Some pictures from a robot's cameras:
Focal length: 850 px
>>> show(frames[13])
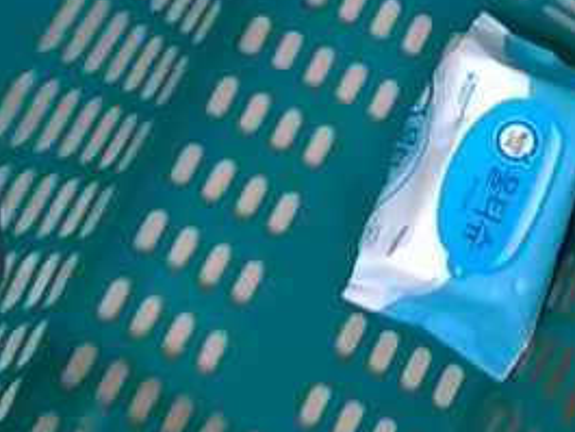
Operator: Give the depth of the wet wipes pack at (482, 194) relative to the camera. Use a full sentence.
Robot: The wet wipes pack at (482, 194) appears at a camera distance of 36.3 cm.
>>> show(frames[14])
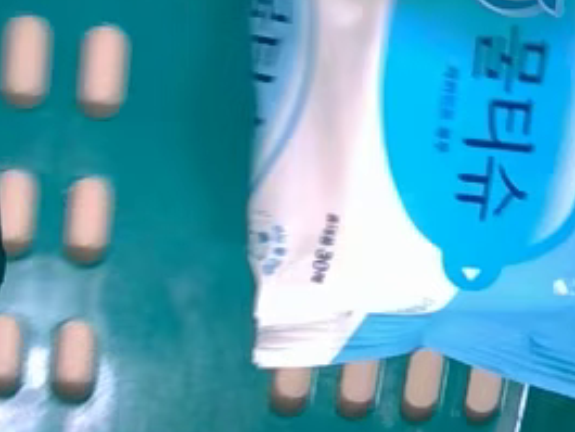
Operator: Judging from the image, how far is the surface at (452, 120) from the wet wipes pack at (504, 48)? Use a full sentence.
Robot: The segment joining the surface at (452, 120) and the wet wipes pack at (504, 48) has a length of 1.7 cm.
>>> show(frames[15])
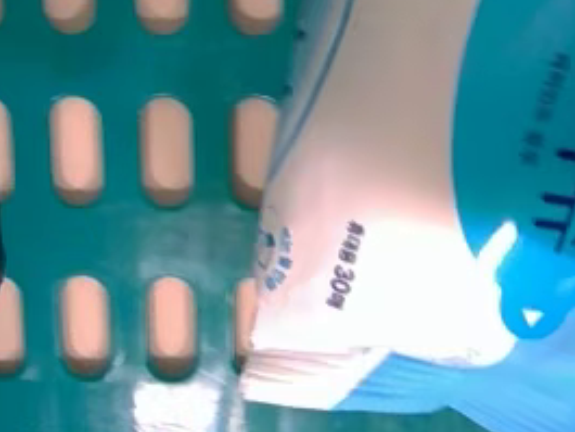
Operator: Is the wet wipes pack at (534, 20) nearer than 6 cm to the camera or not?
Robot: No
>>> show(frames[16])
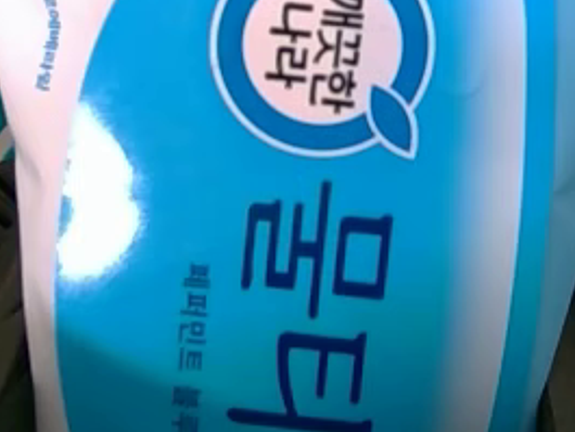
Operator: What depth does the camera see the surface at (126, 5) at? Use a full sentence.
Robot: The surface at (126, 5) appears at a camera distance of 7.6 cm.
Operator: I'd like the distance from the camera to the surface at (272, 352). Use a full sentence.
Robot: Judging by eye, the surface at (272, 352) is 8.1 cm from the camera.
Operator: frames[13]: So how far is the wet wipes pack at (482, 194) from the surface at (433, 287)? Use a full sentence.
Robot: The vector from the wet wipes pack at (482, 194) to the surface at (433, 287) has a length of 4.6 cm.
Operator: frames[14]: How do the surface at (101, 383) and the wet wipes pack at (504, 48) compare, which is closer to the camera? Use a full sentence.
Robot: From the camera's viewpoint, the closer of the surface at (101, 383) and the wet wipes pack at (504, 48) is the wet wipes pack at (504, 48).
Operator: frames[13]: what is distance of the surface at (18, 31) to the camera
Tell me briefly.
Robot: The depth of the surface at (18, 31) is 26.6 cm.
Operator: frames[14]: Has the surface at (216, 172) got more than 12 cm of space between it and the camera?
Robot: Yes
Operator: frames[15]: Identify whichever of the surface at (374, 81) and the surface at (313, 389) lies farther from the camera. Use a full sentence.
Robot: For the surface at (374, 81) versus the surface at (313, 389), the deeper object is the surface at (313, 389).
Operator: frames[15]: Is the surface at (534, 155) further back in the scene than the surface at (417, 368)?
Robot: No
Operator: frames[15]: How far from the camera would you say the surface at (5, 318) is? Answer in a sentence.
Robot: The camera's distance to the surface at (5, 318) comes out to 18.1 cm.
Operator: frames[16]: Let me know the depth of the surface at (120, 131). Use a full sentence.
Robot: Looking through the camera, the surface at (120, 131) is about 7.8 cm away.
